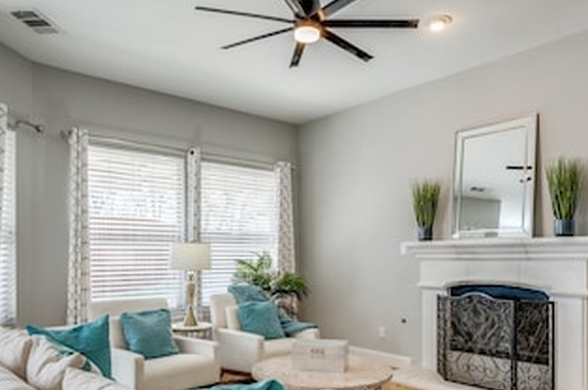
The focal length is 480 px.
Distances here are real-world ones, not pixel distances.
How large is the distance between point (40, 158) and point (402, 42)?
3.30 metres

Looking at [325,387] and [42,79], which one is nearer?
[325,387]

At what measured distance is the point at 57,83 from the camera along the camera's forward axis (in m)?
4.61

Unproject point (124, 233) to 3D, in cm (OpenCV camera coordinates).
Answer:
(-171, 42, 483)

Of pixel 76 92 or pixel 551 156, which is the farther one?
pixel 76 92

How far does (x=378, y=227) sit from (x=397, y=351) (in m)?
1.38

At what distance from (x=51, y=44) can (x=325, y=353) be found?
3.34 metres

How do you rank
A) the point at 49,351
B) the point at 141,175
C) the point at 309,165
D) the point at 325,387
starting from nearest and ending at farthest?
the point at 49,351
the point at 325,387
the point at 141,175
the point at 309,165

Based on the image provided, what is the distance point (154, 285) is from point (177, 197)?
987 mm

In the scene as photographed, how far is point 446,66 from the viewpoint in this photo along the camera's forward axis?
4558mm

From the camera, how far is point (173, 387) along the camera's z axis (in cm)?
337

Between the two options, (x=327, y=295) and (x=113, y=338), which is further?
(x=327, y=295)

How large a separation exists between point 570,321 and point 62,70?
4.92 m

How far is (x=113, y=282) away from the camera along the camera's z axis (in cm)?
469

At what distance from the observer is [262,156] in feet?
19.9

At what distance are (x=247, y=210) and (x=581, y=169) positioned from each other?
357 centimetres

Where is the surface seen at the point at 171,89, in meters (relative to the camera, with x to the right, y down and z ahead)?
(-1.26, -1.05, 5.16)

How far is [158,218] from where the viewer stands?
5.10m

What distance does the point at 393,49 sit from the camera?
4.19 meters

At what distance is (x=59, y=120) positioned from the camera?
4580 millimetres

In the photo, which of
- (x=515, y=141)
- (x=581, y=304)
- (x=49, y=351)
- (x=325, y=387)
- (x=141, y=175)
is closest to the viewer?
(x=49, y=351)

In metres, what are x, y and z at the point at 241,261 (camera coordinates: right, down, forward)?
(-0.61, 0.81, 5.49)

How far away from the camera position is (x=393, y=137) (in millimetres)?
5254
